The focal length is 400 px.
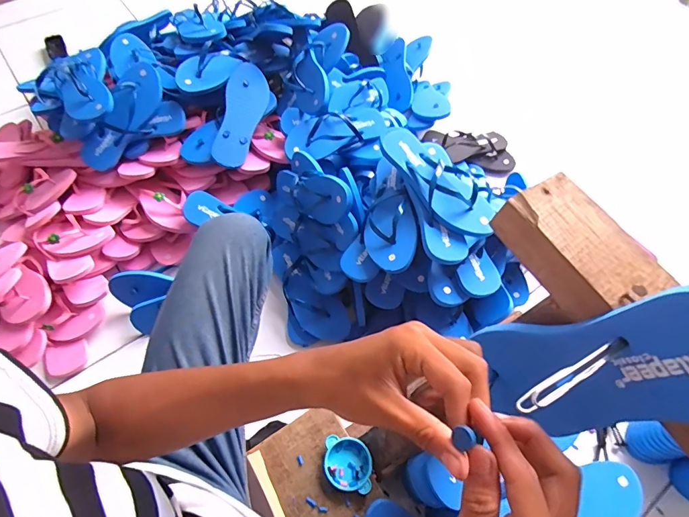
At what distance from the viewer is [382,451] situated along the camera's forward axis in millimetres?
615

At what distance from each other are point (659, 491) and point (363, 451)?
1.793 feet

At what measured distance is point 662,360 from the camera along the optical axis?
0.756 ft

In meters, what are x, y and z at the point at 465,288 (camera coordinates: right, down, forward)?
(0.203, 0.050, 0.683)

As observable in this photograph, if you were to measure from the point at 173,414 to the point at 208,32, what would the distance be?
0.82m

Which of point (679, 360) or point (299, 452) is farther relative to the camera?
point (299, 452)

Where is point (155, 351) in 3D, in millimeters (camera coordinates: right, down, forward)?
(-228, 111, 476)

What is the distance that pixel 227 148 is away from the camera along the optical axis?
2.717 feet

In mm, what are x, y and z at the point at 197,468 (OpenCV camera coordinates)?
(-172, 245, 464)

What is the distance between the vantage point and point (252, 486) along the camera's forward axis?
23.22 inches

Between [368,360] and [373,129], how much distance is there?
2.406 ft

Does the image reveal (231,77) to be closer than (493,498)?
No

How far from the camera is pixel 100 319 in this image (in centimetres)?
76.0

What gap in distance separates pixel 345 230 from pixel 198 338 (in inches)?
13.76

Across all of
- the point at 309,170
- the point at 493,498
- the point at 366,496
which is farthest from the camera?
the point at 309,170

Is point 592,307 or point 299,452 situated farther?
point 299,452

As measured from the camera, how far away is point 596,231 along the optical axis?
287mm

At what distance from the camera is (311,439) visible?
0.64 meters

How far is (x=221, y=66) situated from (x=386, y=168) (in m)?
0.41

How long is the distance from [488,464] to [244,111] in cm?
80.4

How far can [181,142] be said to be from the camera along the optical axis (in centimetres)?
85.0

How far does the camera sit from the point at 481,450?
0.23m

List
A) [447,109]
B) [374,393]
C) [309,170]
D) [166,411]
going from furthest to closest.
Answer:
1. [447,109]
2. [309,170]
3. [166,411]
4. [374,393]
